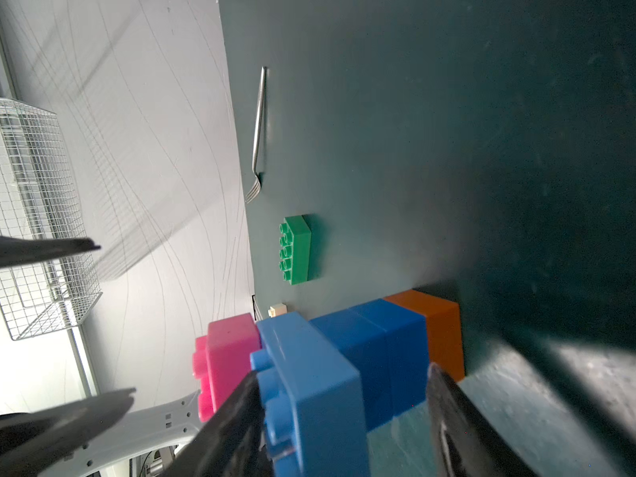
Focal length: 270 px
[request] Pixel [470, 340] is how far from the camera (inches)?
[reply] Estimated at 4.2 in.
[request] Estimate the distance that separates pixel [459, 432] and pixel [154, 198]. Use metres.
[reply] roughly 0.804 m
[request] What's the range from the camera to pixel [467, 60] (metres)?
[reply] Looks like 0.096 m.
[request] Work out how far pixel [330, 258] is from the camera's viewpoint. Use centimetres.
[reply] The depth is 22.8 cm.
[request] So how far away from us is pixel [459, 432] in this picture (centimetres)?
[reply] Estimated at 7.2 cm.
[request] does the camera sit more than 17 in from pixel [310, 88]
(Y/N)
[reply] N.
